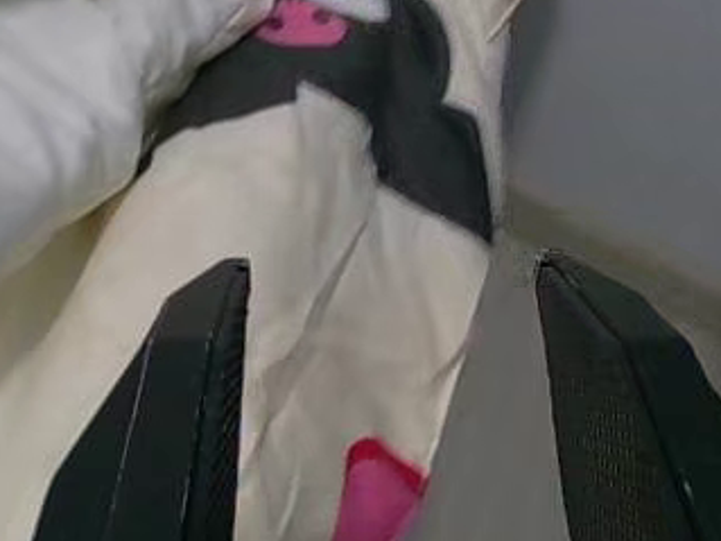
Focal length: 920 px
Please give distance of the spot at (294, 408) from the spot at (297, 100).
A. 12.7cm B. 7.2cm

A

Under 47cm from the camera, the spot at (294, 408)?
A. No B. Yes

B

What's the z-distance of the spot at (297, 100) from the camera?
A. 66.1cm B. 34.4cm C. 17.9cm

B

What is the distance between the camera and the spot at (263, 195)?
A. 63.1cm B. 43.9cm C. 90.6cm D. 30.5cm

D

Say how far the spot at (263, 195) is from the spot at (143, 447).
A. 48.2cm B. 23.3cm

B

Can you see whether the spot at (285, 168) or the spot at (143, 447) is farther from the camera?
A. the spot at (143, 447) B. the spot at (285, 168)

B

